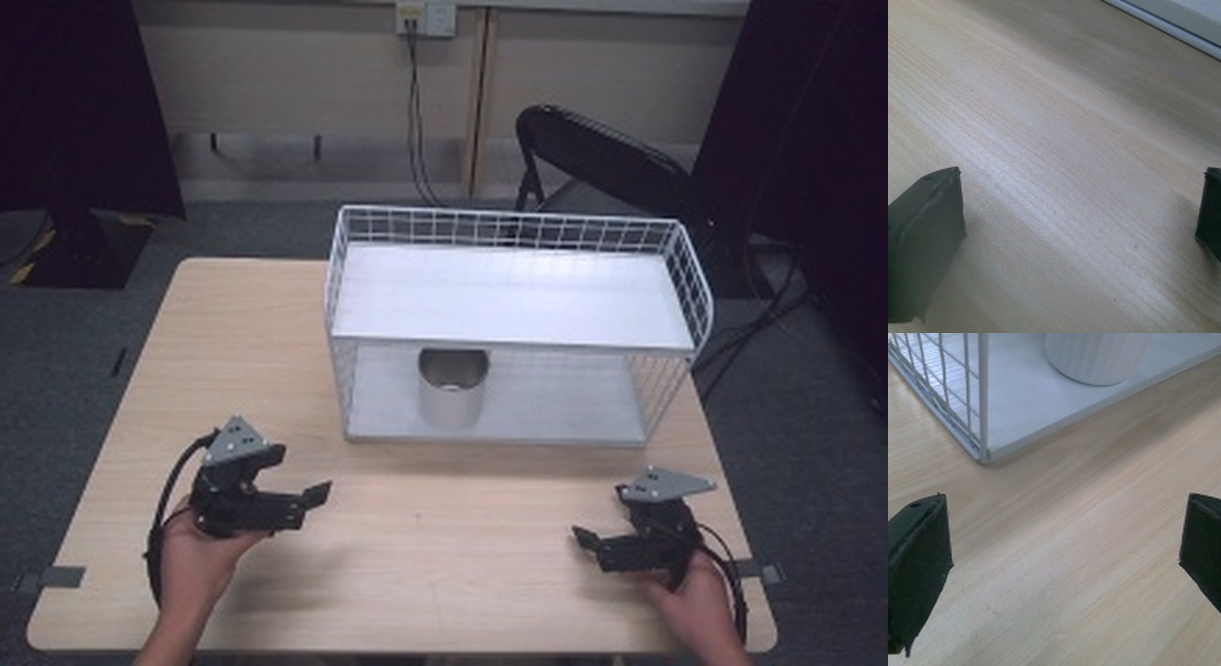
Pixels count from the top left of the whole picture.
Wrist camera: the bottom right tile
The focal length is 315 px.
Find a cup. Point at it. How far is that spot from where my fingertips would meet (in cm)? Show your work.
Where the fingertips would meet: at (1061, 513), depth ~ 11.4 cm
Cup: at (1097, 352), depth ~ 22.8 cm
Ahead = object depth - fingertip depth = 22.8 - 11.4 = 11.4 cm
Right of the fingertips ~ 3.6 cm
Down from the fingertips ~ -11.0 cm
Distance = sqrt(ahead**2 + right**2 + down**2) = sqrt(11.4**2 + 3.6**2 + (-11.0)**2) = 16.2 cm
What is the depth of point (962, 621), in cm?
15.3
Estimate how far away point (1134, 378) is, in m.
0.272
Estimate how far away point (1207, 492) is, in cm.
22.5
